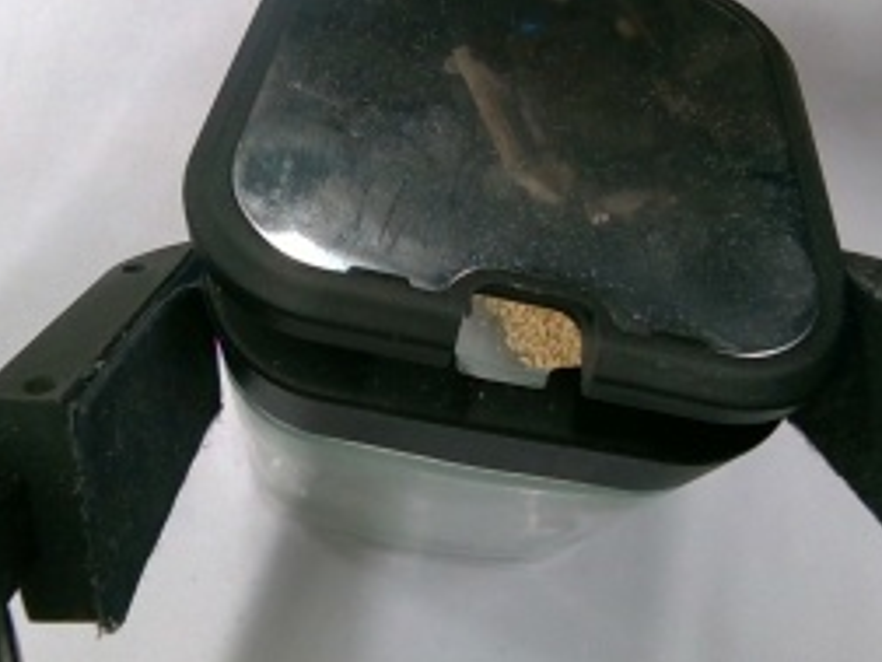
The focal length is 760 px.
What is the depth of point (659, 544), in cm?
16.4
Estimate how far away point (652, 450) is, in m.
0.077
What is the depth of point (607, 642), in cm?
15.3
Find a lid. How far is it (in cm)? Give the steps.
Location: (505, 127)
Opposite edges: (217, 98), (832, 221)
Apparent size = sqrt((832 - 217)^2 + (221 - 98)^2) = 627 px
True size: about 6.7 cm
Depth = focal length * true size / apparent size = 760 * 6.7 / 627 = 8.1 cm
